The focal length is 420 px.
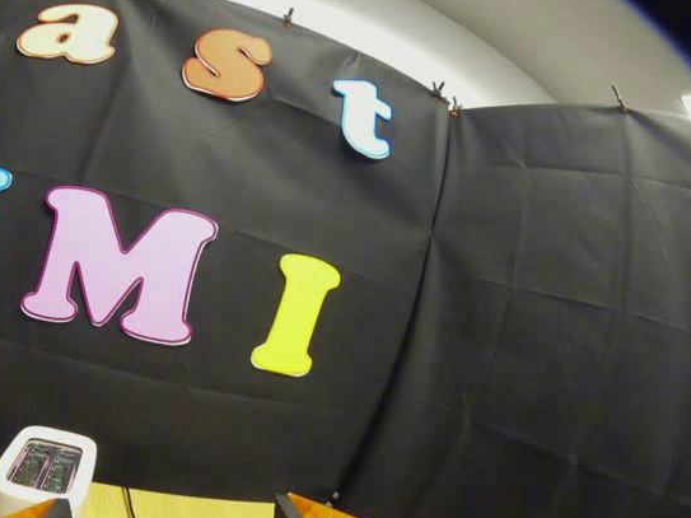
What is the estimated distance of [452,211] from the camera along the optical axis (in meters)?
1.313

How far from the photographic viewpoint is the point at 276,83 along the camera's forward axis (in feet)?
3.470

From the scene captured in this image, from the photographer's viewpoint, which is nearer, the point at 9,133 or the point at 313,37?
the point at 9,133

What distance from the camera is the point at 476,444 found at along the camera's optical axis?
948 millimetres

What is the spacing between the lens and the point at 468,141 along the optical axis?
1391mm

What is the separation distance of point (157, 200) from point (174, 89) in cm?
34.8

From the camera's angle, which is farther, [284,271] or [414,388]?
[414,388]

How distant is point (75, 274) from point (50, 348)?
0.618 feet

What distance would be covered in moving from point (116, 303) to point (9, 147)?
0.480 metres

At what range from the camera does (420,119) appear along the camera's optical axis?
1355mm

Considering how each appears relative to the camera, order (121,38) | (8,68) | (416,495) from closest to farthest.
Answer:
(8,68) < (121,38) < (416,495)

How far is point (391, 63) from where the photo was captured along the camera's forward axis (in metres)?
1.376

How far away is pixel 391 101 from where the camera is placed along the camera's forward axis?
50.85 inches

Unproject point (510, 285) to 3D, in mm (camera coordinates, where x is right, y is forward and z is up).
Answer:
(485, 1112, -61)

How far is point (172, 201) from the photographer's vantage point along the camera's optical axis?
84.5 cm

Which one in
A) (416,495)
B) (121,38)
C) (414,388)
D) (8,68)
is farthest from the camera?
(414,388)

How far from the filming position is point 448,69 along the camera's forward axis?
5.165ft

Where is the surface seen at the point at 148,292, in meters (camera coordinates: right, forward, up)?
(-0.410, 0.785, -0.075)

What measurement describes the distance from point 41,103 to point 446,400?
1.313 m

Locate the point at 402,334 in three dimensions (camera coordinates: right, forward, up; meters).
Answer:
(0.174, 1.175, -0.233)

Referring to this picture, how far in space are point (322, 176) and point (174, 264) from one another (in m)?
0.473

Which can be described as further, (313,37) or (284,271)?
(313,37)

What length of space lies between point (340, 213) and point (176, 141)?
457 mm
